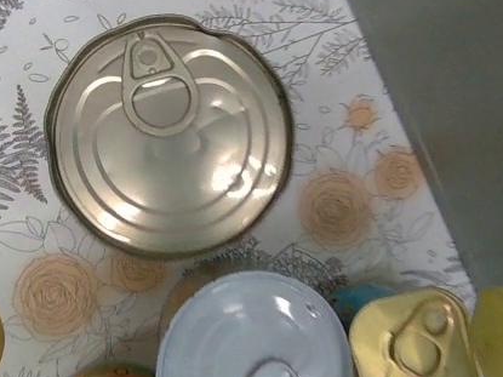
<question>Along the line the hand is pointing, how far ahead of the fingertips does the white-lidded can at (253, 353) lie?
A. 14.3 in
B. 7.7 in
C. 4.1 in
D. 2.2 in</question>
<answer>D</answer>
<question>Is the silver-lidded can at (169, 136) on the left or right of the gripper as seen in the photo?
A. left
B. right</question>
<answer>A</answer>
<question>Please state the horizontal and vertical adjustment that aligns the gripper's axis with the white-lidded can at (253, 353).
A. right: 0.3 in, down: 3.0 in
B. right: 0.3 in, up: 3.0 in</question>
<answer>A</answer>
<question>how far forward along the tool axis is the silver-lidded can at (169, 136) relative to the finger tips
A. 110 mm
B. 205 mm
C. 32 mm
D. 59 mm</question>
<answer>D</answer>
